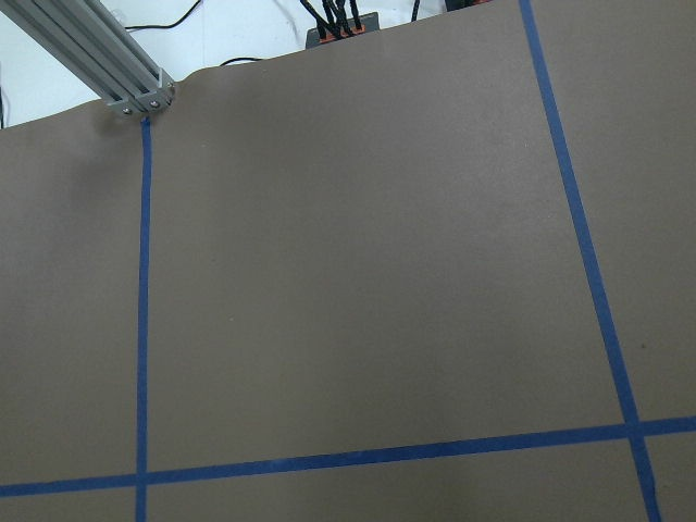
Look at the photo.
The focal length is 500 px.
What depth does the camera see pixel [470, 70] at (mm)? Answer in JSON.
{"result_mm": 468}

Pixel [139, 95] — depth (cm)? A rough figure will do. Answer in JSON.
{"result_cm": 52}

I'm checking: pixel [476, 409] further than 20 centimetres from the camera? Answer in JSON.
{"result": true}

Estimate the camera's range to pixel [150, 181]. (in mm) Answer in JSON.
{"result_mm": 518}

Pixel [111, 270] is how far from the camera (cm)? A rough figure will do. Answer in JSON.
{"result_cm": 50}

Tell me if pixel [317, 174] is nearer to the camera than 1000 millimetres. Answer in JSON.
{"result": true}

